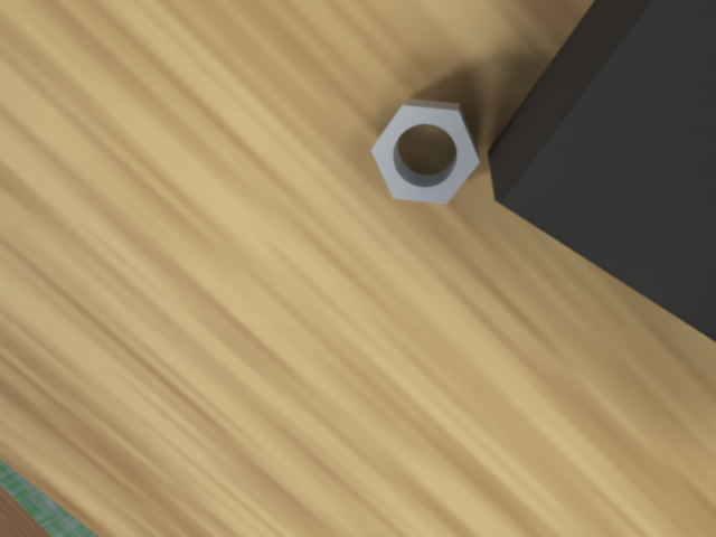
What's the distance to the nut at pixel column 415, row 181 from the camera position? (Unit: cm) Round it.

11 centimeters, roughly.

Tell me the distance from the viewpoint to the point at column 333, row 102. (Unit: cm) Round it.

Maybe 11 centimeters.

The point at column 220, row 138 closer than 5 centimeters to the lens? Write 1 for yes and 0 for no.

0

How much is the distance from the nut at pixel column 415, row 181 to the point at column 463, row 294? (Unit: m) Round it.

My estimate is 0.03 meters.

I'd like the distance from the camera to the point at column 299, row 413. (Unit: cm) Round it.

About 14 centimeters from the camera.

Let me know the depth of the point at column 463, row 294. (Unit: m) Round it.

I'd say 0.12 meters.

